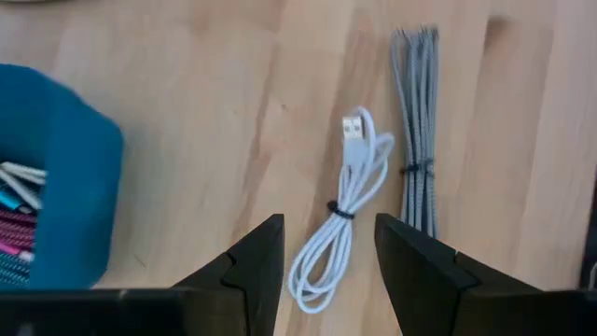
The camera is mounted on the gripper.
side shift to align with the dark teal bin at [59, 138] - left: 0.125 meters
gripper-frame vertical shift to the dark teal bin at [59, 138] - up: 0.021 meters
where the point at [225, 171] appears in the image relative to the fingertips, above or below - above
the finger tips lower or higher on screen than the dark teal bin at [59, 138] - lower
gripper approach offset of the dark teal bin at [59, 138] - 0.042 meters
